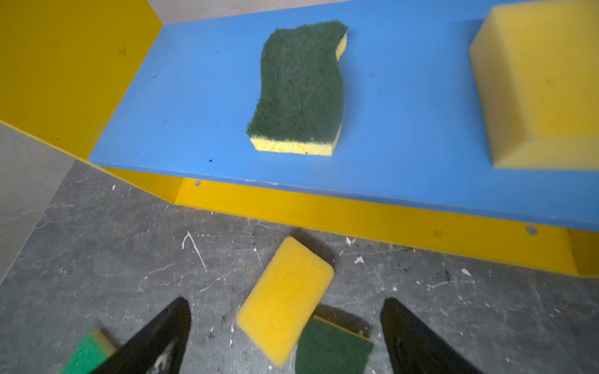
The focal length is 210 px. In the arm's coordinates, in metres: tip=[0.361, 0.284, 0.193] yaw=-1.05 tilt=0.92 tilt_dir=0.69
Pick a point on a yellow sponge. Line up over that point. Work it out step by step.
Yellow sponge: at (279, 305)
Spot straight below the gripper: (315, 297)
Error right in the picture ≈ -0.042 m
Error up in the picture ≈ -0.008 m
Picture right, in the arm's axes = (cos(yaw), sin(yaw)) = (cos(-1.05), sin(-1.05)) = (0.498, -0.867)
Picture up, in the arm's axes = (-sin(yaw), cos(yaw)) = (0.867, 0.498)
Move = error right * picture right + error up * picture up = -0.042 * (0.498, -0.867) + (-0.008) * (0.867, 0.498) = (-0.028, 0.032) m
New position = tip + move = (0.361, 0.284) + (-0.028, 0.032) = (0.333, 0.316) m
Distance to move = sqrt((-0.028)^2 + 0.032^2) = 0.043 m
Already lined up (within 0.02 m)? 0.043 >= 0.02, so no
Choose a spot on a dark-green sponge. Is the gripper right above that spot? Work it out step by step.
Dark-green sponge: at (333, 351)
Spot straight below the gripper: (315, 297)
Error right in the picture ≈ 0.016 m
Error up in the picture ≈ -0.047 m
Picture right, in the arm's axes = (cos(yaw), sin(yaw)) = (cos(-1.05), sin(-1.05)) = (0.498, -0.867)
Picture up, in the arm's axes = (-sin(yaw), cos(yaw)) = (0.867, 0.498)
Move = error right * picture right + error up * picture up = 0.016 * (0.498, -0.867) + (-0.047) * (0.867, 0.498) = (-0.033, -0.037) m
New position = tip + move = (0.361, 0.284) + (-0.033, -0.037) = (0.328, 0.247) m
Distance to move = sqrt((-0.033)^2 + (-0.037)^2) = 0.050 m
Lined up (within 0.02 m)? 0.050 >= 0.02, so no
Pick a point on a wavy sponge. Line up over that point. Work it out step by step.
Wavy sponge: at (296, 121)
Spot straight below the gripper: (315, 297)
Error right in the picture ≈ 0.007 m, after correcting for the viewing angle (in raw pixels, the point is left of the landing spot)
Error up in the picture ≈ 0.110 m
Picture right, in the arm's axes = (cos(yaw), sin(yaw)) = (cos(-1.05), sin(-1.05)) = (0.498, -0.867)
Picture up, in the arm's axes = (-sin(yaw), cos(yaw)) = (0.867, 0.498)
Move = error right * picture right + error up * picture up = 0.007 * (0.498, -0.867) + 0.110 * (0.867, 0.498) = (0.099, 0.049) m
New position = tip + move = (0.361, 0.284) + (0.099, 0.049) = (0.460, 0.333) m
Distance to move = sqrt(0.099^2 + 0.049^2) = 0.110 m
Already lined up (within 0.02 m)? 0.110 >= 0.02, so no
